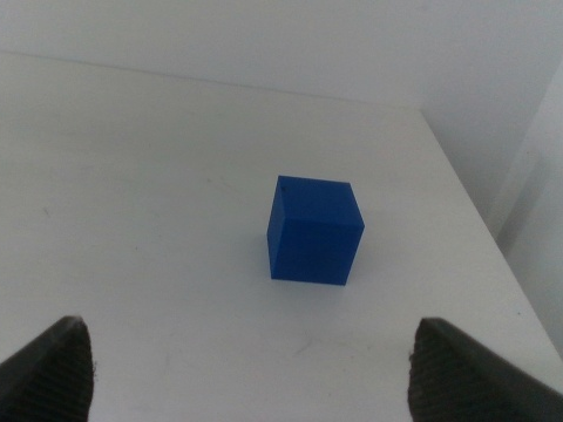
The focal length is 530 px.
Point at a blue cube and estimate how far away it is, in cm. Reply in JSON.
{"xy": [316, 224], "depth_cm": 33.0}
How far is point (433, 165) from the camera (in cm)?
53.0
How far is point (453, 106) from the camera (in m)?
0.634
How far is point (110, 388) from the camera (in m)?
0.277
